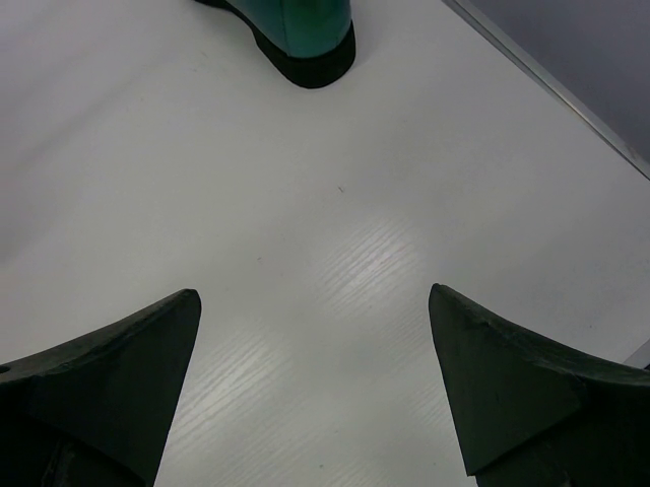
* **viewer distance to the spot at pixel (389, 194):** 34 centimeters.
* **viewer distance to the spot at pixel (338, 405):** 30 centimeters.
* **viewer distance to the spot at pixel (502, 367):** 9 centimeters.
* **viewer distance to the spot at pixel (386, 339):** 31 centimeters.
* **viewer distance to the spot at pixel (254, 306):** 33 centimeters.
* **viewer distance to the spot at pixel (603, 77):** 33 centimeters.
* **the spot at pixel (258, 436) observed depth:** 30 centimeters.
